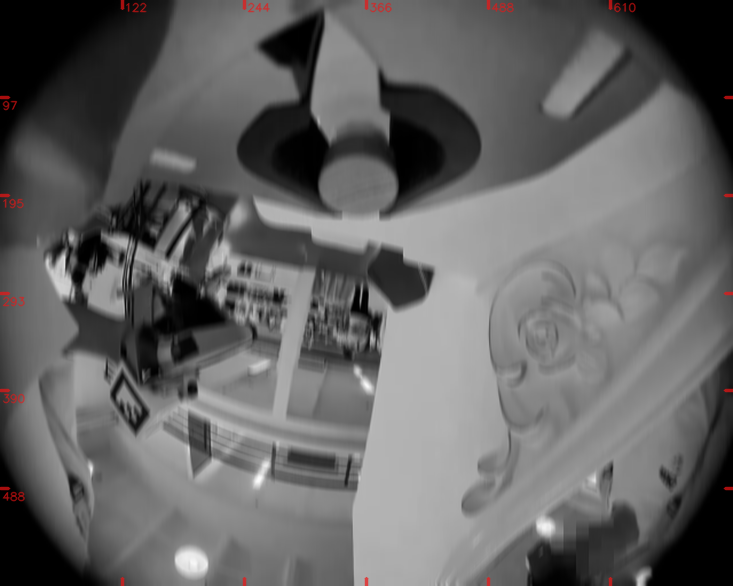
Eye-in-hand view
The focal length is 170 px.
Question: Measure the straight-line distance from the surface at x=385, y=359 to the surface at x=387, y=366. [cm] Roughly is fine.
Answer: Roughly 6 cm in a straight line.

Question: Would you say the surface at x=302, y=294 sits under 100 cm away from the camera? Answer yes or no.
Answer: no

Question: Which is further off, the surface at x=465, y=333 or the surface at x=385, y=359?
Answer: The surface at x=385, y=359 is further.

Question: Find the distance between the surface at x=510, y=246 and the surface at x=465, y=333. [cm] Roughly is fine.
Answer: About 17 cm.

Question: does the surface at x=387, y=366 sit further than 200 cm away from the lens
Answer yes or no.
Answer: no

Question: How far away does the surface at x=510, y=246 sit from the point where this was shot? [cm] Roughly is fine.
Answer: Depth: 16 cm.

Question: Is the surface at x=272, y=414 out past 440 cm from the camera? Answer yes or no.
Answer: no

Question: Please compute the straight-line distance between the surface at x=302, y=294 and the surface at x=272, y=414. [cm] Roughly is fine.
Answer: I'd say 192 cm.

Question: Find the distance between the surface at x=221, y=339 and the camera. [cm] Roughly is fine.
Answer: It's roughly 14 cm from the lens.

